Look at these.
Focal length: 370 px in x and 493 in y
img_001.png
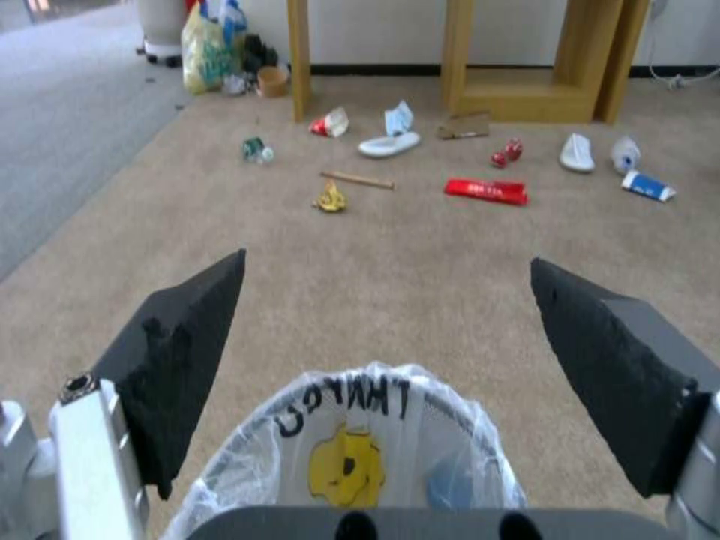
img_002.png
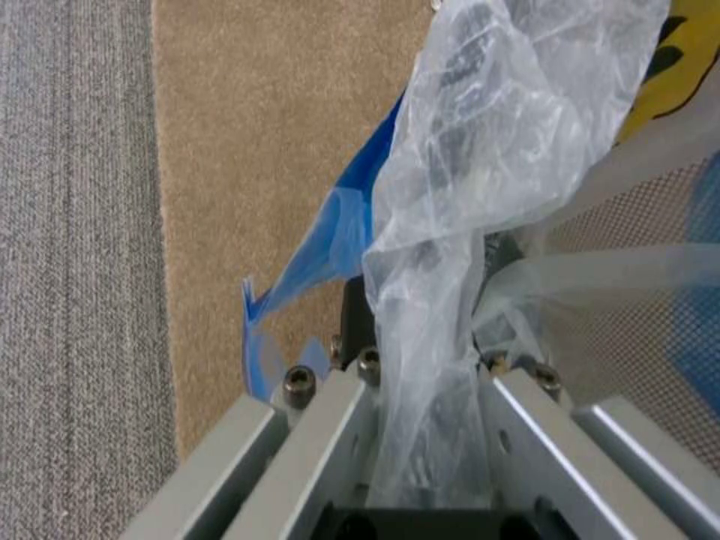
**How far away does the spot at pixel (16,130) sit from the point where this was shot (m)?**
0.42 m

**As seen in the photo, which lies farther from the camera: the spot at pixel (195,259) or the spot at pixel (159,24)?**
the spot at pixel (159,24)

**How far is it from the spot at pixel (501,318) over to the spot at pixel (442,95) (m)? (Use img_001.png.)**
1.26 m

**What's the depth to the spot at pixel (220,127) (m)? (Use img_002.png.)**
0.43 m

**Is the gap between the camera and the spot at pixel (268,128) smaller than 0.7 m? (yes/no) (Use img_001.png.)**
no

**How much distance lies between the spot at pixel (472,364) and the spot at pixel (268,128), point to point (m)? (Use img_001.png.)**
1.15 m

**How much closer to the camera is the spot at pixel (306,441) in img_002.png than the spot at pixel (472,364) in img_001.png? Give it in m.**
0.60 m

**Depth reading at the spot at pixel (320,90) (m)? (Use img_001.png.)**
1.85 m

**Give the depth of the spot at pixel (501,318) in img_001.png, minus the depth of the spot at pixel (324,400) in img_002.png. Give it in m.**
0.66 m

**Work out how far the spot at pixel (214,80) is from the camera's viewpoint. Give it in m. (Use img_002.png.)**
0.45 m

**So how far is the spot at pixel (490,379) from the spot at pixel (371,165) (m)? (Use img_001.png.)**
0.76 m

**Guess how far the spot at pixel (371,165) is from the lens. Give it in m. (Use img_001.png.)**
1.25 m

